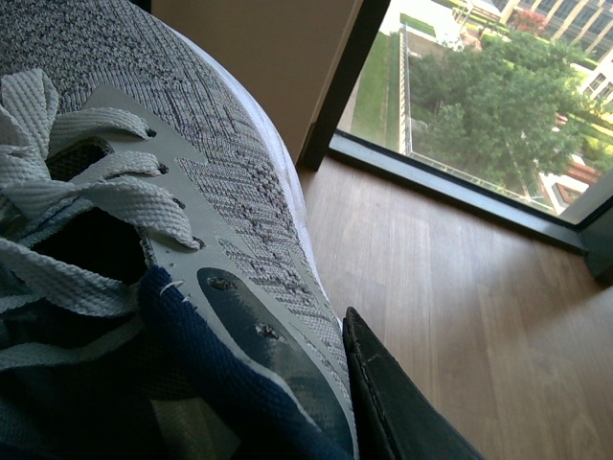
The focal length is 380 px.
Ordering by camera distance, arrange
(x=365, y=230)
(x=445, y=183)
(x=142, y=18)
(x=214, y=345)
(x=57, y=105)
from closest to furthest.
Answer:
1. (x=214, y=345)
2. (x=57, y=105)
3. (x=142, y=18)
4. (x=365, y=230)
5. (x=445, y=183)

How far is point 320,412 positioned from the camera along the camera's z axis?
0.206 ft

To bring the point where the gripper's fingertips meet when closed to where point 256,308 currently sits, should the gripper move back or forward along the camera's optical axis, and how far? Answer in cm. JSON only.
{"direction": "back", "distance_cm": 2.9}

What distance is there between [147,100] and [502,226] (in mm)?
1196

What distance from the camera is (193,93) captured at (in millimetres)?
120

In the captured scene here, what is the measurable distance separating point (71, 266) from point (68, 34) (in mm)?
84

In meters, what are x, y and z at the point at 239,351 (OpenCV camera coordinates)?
(-0.012, 0.022, 0.070)

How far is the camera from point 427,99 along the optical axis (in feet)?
3.364

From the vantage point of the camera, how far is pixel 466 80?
38.42 inches

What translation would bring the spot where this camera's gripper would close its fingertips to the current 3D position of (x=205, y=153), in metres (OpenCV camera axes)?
(-0.036, -0.045, 0.005)

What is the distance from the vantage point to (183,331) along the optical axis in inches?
2.40

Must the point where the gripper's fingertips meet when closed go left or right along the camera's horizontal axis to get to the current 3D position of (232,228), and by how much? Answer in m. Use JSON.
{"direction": "left", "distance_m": 0.025}

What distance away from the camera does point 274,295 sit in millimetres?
77

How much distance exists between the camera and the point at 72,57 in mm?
113

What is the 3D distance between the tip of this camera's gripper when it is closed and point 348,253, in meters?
0.712

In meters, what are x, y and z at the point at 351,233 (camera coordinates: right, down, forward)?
(0.099, -0.003, 0.852)

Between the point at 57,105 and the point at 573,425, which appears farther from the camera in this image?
the point at 573,425

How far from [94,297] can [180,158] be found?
41 millimetres

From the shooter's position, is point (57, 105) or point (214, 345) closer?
point (214, 345)

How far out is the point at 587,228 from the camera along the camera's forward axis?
3.904ft

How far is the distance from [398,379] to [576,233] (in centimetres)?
142.6

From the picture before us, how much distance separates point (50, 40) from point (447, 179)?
45.24 inches

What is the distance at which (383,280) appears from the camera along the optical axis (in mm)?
793

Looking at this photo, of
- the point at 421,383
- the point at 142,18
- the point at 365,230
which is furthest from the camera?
the point at 365,230

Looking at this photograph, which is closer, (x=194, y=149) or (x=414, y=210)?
(x=194, y=149)

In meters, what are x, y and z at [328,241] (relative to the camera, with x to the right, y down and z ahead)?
(0.045, 0.014, 0.813)

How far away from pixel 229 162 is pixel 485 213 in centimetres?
114.3
